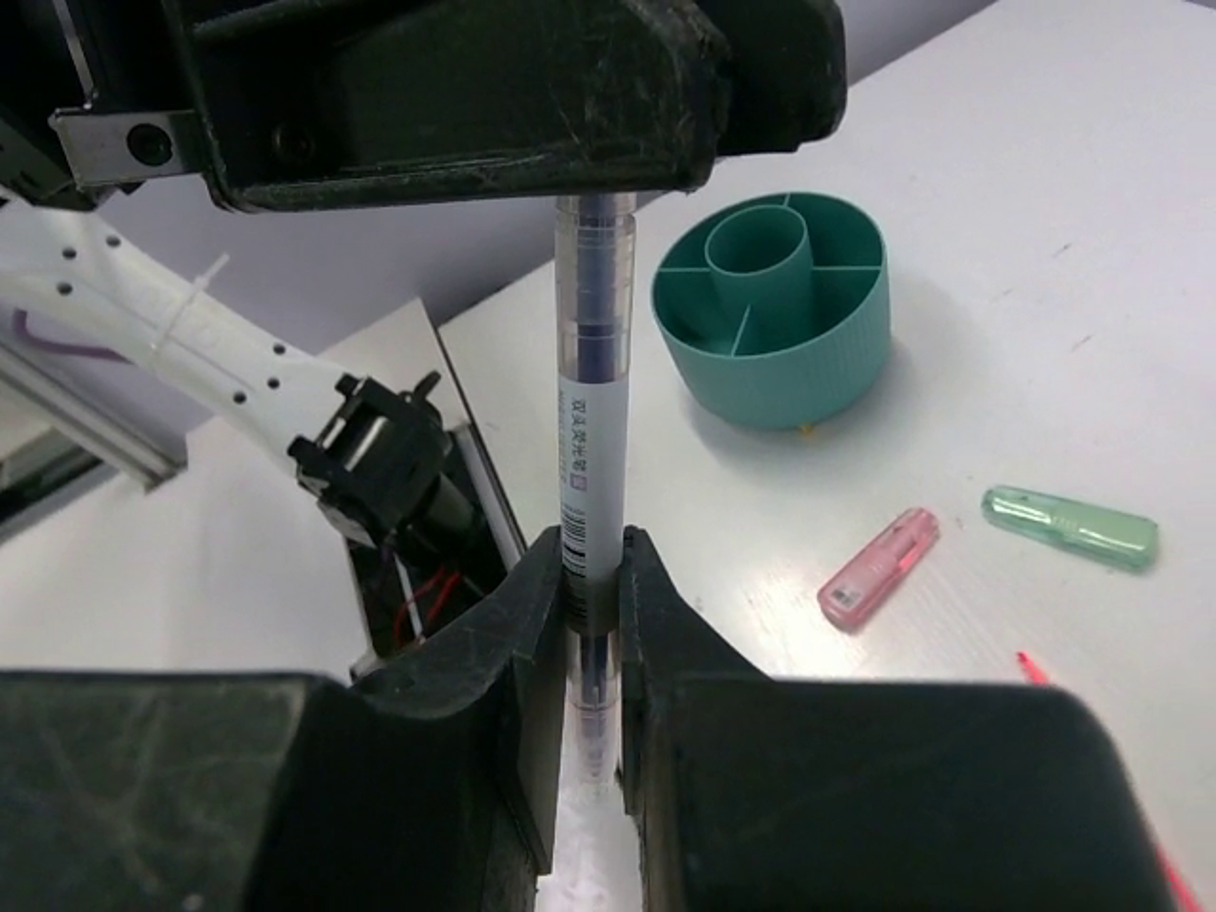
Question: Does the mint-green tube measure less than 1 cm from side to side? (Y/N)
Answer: N

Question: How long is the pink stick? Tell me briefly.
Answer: Looks like 8.7 cm.

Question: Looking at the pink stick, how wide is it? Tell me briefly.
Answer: Around 2.7 cm across.

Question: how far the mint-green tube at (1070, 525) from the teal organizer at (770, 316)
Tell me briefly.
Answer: Close to 20.4 cm.

